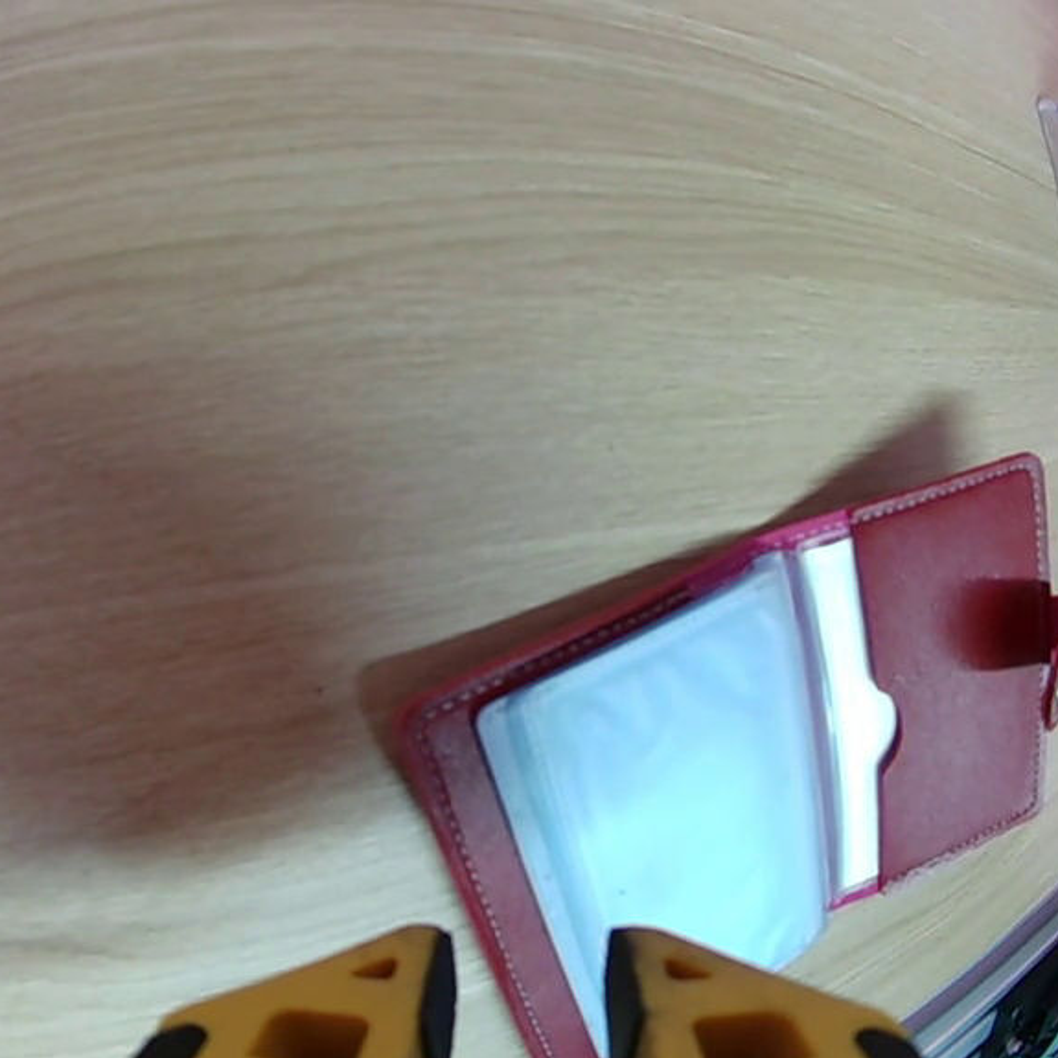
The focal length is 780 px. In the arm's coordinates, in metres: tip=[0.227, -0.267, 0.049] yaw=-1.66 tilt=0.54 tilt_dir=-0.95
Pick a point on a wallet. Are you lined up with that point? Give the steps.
Wallet: pixel (814, 716)
Going straight down, the gripper lands at: (437, 839)
Gap right in the picture ≈ 0.080 m
Gap up in the picture ≈ 0.011 m
Picture right, in the arm's axes = (cos(yaw), sin(yaw)) = (cos(-1.66), sin(-1.66)) = (-0.089, -0.996)
Picture up, in the arm's axes = (-sin(yaw), cos(yaw)) = (0.996, -0.089)
Move = gap right × picture right + gap up × picture up = 0.080 × (-0.089, -0.996) + 0.011 × (0.996, -0.089) = (0.004, -0.081) m
Target = tip + move = (0.227, -0.267) + (0.004, -0.081) = (0.231, -0.348) m
Distance to move = √(0.004² + (-0.081)²) = 0.081 m
Lined up (within 0.02 m)? 0.081 ≥ 0.02, so no
